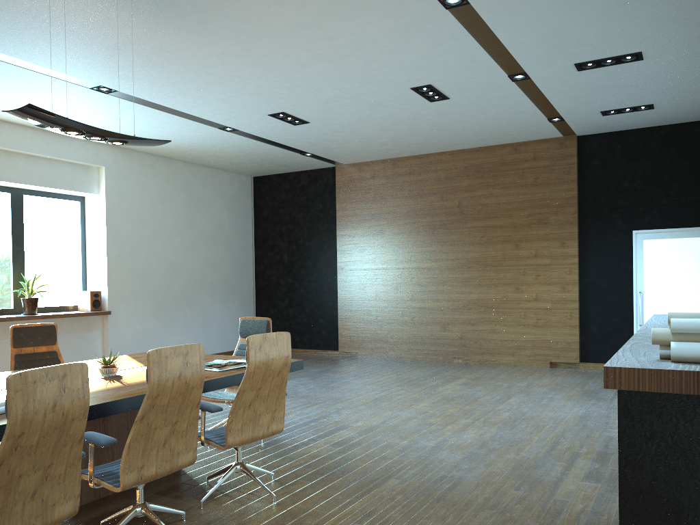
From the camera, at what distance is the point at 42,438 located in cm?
250

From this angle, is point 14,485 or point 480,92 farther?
point 480,92

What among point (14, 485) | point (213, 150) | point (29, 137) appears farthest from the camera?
point (213, 150)

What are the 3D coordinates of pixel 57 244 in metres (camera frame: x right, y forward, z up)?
(-4.58, 9.47, 0.72)

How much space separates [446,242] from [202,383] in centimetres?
777

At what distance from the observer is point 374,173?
37.1 feet

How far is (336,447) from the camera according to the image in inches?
209

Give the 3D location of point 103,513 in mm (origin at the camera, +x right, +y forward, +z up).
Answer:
(-1576, 3874, -1424)

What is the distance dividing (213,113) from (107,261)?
3228 millimetres

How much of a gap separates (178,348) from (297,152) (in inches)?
304

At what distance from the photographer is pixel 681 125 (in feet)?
29.3

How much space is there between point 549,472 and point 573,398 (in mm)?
2984

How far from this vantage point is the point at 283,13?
5082mm

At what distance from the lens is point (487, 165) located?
10267mm

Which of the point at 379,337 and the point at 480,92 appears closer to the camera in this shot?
the point at 480,92

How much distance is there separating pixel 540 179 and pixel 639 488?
900cm

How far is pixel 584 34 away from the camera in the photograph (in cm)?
563

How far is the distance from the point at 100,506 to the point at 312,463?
1603mm

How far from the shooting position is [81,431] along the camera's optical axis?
270 centimetres

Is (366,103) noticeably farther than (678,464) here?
Yes

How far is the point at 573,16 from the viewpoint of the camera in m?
5.23

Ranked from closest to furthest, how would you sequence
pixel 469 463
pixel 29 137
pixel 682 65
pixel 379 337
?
pixel 469 463 < pixel 682 65 < pixel 29 137 < pixel 379 337

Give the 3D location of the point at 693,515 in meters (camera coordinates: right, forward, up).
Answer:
(0.81, 1.42, -0.53)
